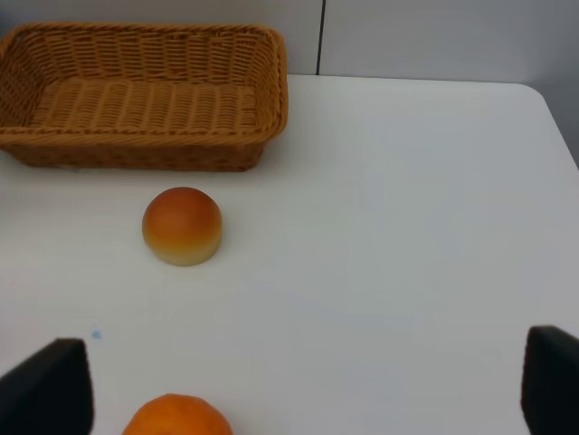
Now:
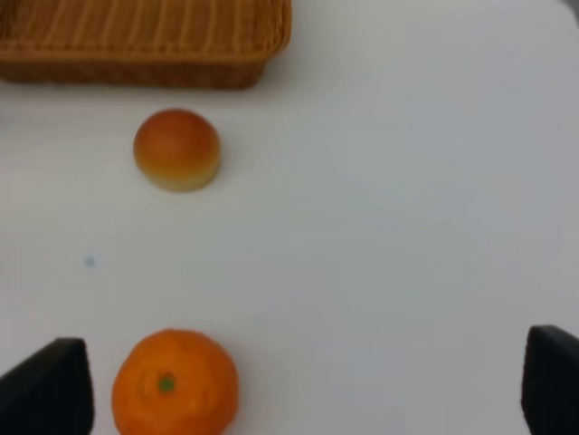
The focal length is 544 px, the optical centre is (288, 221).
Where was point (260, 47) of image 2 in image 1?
[259, 131]
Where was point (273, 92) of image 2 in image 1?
[273, 172]
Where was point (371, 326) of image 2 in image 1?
[366, 392]
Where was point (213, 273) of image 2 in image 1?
[214, 340]
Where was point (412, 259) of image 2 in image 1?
[405, 326]
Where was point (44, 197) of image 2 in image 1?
[56, 269]
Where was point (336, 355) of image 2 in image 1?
[333, 421]
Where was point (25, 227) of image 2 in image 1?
[37, 298]
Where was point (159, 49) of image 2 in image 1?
[169, 133]
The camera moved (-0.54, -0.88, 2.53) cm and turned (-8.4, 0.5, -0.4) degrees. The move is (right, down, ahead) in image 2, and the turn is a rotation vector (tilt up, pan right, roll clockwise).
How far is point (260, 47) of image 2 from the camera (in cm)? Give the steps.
In image 1: (259, 131)
Lens distortion: small
With the camera's turn undone = (259, 131) rotated by (8.4, -0.5, 0.4) degrees = (254, 46)
Shift in x = 254 - 260 = -6 px, too small to triangulate
Estimated depth: about 43.5 cm
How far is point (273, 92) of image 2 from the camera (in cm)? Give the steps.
In image 1: (273, 172)
Lens distortion: small
With the camera's turn undone = (273, 172) rotated by (8.4, -0.5, 0.4) degrees = (268, 90)
Shift in x = 268 - 273 = -5 px, too small to triangulate
Estimated depth: about 49.8 cm
